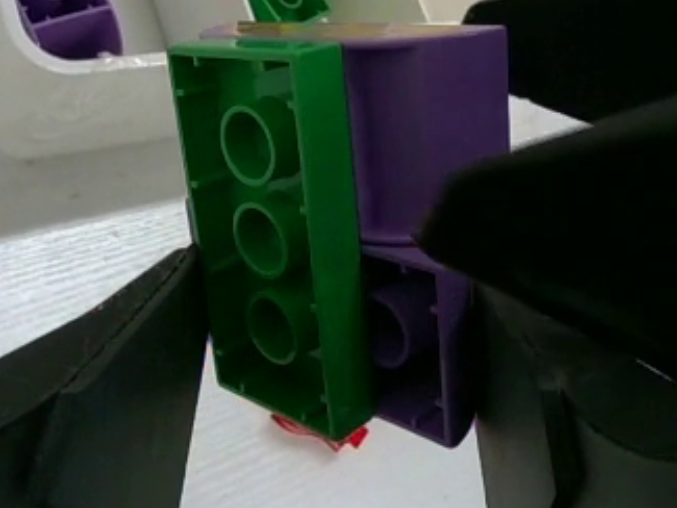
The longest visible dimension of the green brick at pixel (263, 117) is 63 mm.
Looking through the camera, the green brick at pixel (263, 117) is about 121 mm away.
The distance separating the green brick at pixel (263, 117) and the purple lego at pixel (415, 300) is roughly 37 mm.
